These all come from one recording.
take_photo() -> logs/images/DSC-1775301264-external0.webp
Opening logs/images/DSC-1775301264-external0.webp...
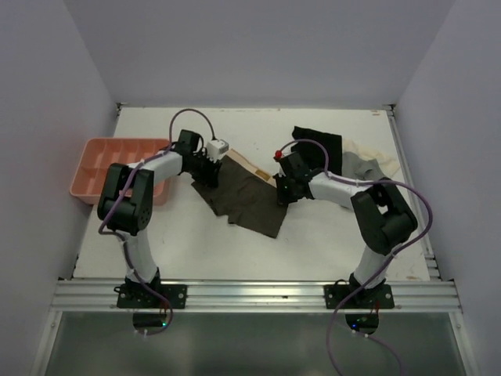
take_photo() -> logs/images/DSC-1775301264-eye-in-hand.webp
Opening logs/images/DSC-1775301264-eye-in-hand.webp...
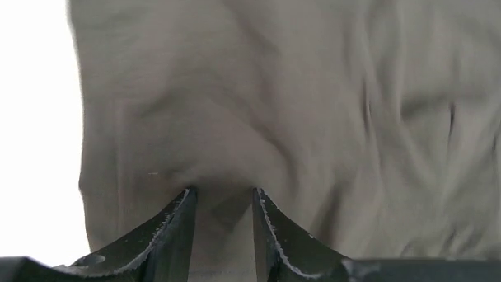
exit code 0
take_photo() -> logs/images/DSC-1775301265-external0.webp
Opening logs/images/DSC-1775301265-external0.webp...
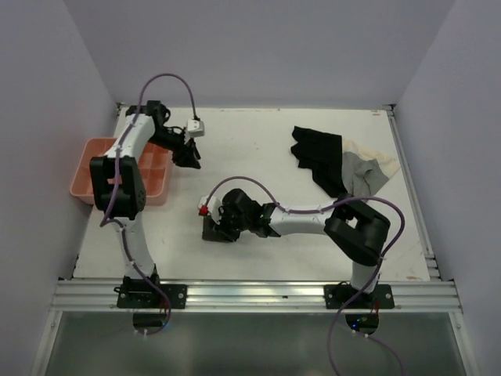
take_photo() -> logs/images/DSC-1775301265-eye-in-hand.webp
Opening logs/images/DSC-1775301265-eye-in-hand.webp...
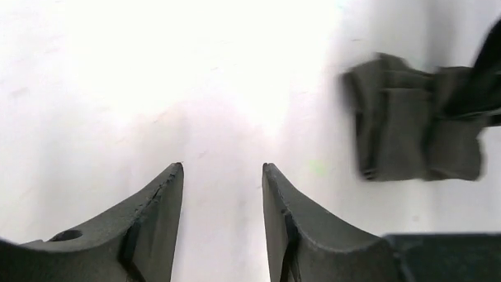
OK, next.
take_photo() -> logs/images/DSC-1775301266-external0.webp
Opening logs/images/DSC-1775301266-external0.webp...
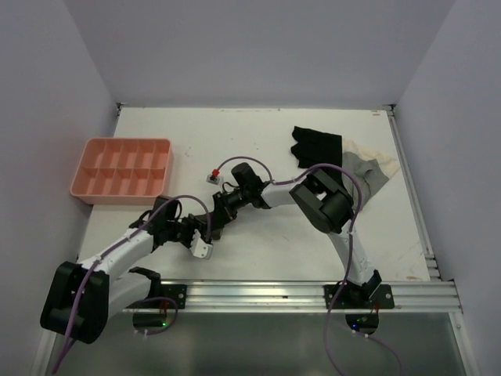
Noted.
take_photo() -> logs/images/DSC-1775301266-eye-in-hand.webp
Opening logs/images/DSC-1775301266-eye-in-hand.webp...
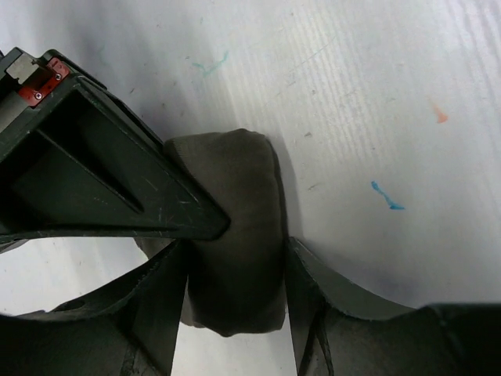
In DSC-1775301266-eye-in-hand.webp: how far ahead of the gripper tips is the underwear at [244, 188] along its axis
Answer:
Around 1.0 cm.
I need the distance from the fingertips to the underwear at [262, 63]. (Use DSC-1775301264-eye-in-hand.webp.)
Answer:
Around 6.1 cm.
